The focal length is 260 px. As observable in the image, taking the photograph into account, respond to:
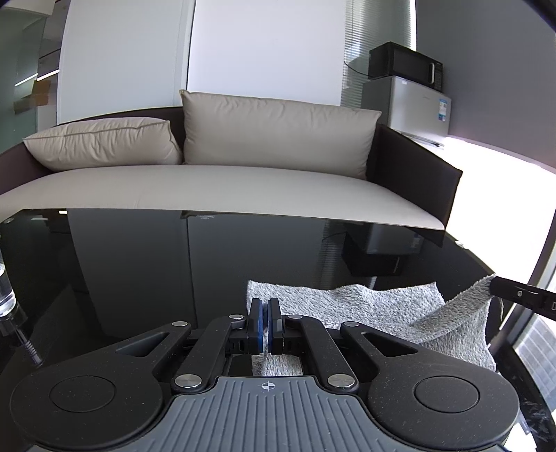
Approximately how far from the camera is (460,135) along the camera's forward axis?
3.791 ft

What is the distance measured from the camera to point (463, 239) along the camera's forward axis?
4.193ft

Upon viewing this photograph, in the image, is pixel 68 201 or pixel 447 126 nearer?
pixel 68 201

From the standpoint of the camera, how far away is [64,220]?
467 mm

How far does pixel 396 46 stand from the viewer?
44.48 inches

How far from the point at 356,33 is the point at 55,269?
226.5 cm

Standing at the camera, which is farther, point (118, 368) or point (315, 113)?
point (315, 113)

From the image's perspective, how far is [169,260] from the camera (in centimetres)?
35.8

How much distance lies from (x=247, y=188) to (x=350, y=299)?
1.975 ft

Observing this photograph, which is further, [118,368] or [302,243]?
[302,243]

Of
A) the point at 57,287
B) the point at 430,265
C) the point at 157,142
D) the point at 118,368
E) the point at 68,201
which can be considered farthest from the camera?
the point at 157,142

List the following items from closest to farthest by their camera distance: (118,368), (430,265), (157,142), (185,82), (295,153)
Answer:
(118,368)
(430,265)
(157,142)
(295,153)
(185,82)

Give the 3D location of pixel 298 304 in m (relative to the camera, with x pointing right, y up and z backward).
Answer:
(0.035, -0.067, -0.282)

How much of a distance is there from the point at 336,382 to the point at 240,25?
5.516ft

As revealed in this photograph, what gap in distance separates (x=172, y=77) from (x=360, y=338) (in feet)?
5.381

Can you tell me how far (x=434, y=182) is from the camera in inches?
32.15

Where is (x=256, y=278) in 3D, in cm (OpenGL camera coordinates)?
(-1.3, -4.4, -33.3)

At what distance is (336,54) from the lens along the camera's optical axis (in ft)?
3.884

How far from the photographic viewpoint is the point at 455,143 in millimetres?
1236

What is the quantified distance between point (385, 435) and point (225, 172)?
101.5cm

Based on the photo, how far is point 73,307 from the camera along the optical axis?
0.815 ft

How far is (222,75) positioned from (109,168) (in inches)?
32.12

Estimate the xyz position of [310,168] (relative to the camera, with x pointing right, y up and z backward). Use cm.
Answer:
(20.3, 35.7, -117.9)
